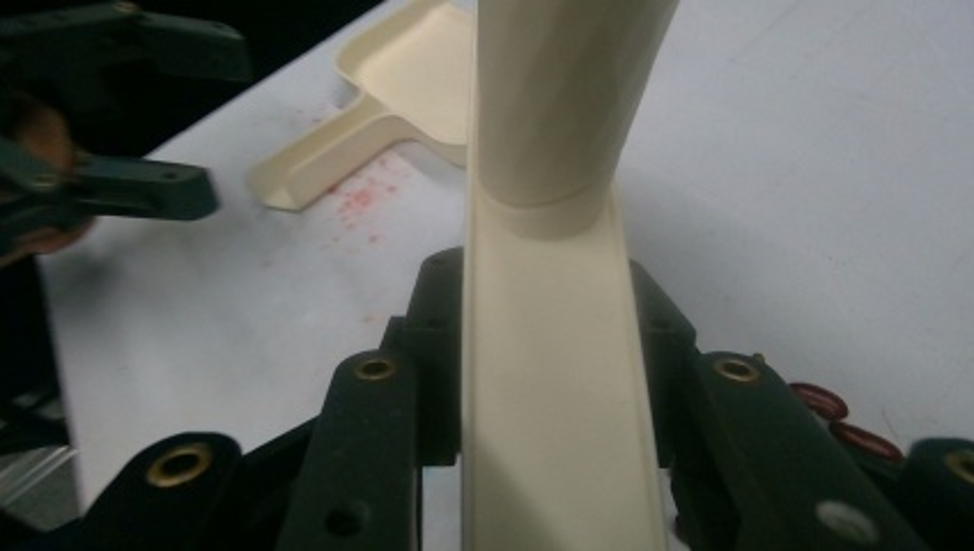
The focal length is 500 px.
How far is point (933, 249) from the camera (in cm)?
16.5
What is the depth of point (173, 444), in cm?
6.1
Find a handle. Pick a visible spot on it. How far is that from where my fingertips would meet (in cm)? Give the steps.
Where the fingertips would meet: at (525, 304), depth: about 11.2 cm
Handle: at (292, 177), depth: about 25.5 cm
Forward = object depth - fingertip depth = 25.5 - 11.2 = 14.3 cm
Right of the fingertips: about -10.8 cm
Down from the fingertips: about -5.6 cm
Distance = sqrt(forward^2 + right^2 + down^2) = sqrt(14.3^2 + (-10.8)^2 + (-5.6)^2) = 18.8 cm
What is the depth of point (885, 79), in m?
0.214
